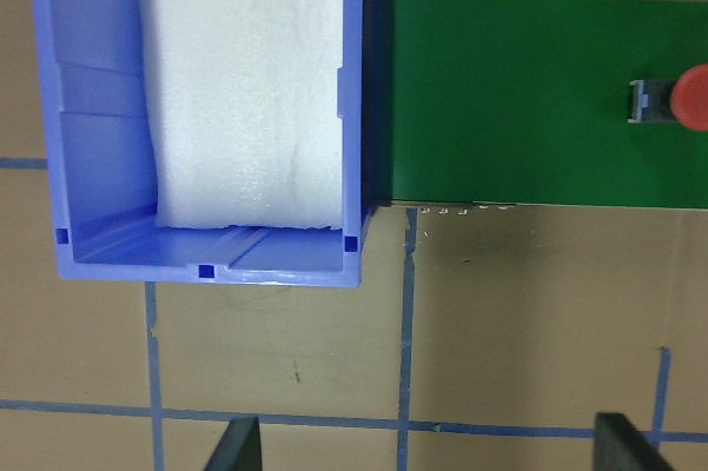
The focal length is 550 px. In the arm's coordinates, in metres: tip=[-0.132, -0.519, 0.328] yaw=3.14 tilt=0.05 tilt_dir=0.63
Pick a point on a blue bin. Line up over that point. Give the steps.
Blue bin: pixel (100, 157)
Going straight down, the gripper lands at: (410, 243)
Offset right in the image: about -0.220 m
Offset up in the image: about 0.084 m
Image right, in the arm's axes = (cos(yaw), sin(yaw)) = (cos(3.14), sin(3.14)) = (-1.000, 0.002)
Image up, in the arm's axes = (-sin(yaw), cos(yaw)) = (-0.002, -1.000)
Move = offset right * image right + offset up * image up = -0.220 * (-1.000, 0.002) + 0.084 * (-0.002, -1.000) = (0.220, -0.084) m
Target = tip + move = (-0.132, -0.519) + (0.220, -0.084) = (0.088, -0.603) m
Distance to move = sqrt(0.220^2 + (-0.084)^2) = 0.235 m
Lined up already (within 0.02 m)? 0.235 >= 0.02, so no
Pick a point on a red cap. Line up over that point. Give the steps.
Red cap: pixel (705, 94)
Going straight down, the gripper lands at: (410, 243)
Offset right in the image: about 0.182 m
Offset up in the image: about 0.112 m
Image right, in the arm's axes = (cos(yaw), sin(yaw)) = (cos(3.14), sin(3.14)) = (-1.000, 0.002)
Image up, in the arm's axes = (-sin(yaw), cos(yaw)) = (-0.002, -1.000)
Move = offset right * image right + offset up * image up = 0.182 * (-1.000, 0.002) + 0.112 * (-0.002, -1.000) = (-0.182, -0.112) m
Target = tip + move = (-0.132, -0.519) + (-0.182, -0.112) = (-0.314, -0.631) m
Distance to move = sqrt((-0.182)^2 + (-0.112)^2) = 0.214 m
Lined up already (within 0.02 m)? 0.214 >= 0.02, so no
